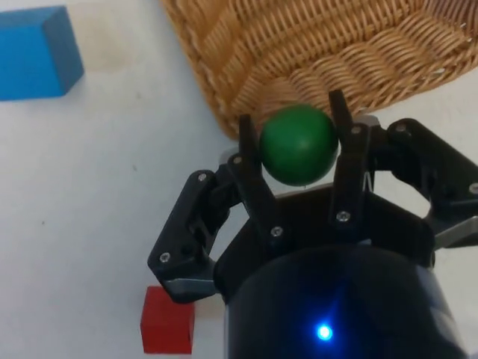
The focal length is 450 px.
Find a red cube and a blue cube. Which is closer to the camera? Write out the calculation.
Red cube: pixel (166, 321), depth ≈ 45.7 cm
Blue cube: pixel (40, 59), depth ≈ 30.4 cm
Comparison: 30.4 < 45.7
Closer: blue cube
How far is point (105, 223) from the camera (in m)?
0.45
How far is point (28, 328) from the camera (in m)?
0.53
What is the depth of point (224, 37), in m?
0.31
